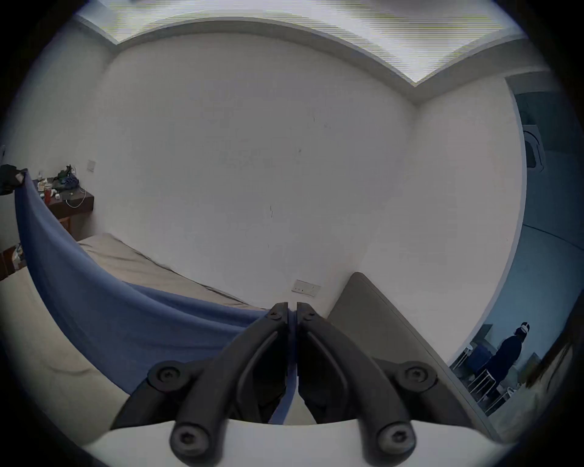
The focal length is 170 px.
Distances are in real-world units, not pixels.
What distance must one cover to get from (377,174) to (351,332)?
973 mm

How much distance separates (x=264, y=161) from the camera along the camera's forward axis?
931 millimetres

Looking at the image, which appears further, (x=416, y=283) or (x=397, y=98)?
(x=397, y=98)

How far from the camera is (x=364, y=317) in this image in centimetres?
79.6

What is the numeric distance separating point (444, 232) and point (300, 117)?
38.73 inches

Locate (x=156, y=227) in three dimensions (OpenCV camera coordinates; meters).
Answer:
(-0.935, -0.041, 0.959)

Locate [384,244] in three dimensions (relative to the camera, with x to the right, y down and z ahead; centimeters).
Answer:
(58.4, 6.6, 99.6)

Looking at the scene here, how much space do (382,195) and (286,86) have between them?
93.6 centimetres

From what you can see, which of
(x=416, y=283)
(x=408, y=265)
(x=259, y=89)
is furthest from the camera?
(x=259, y=89)

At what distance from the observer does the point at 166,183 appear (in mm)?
903

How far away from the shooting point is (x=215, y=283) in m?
1.081

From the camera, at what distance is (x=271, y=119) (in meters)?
0.874

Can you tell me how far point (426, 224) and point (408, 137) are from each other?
0.700 meters

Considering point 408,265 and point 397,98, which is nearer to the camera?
point 408,265

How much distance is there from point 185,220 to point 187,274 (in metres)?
0.380

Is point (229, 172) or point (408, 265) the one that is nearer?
point (408, 265)

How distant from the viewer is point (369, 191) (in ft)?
3.322

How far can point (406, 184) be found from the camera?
990 mm

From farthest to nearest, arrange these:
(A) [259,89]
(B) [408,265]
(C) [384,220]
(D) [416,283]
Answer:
1. (C) [384,220]
2. (A) [259,89]
3. (B) [408,265]
4. (D) [416,283]

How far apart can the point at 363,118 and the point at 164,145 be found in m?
1.311

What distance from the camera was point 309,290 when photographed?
114.1cm

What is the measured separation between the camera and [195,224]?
98.0 cm

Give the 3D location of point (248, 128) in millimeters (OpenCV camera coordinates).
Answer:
(-258, -621, 875)
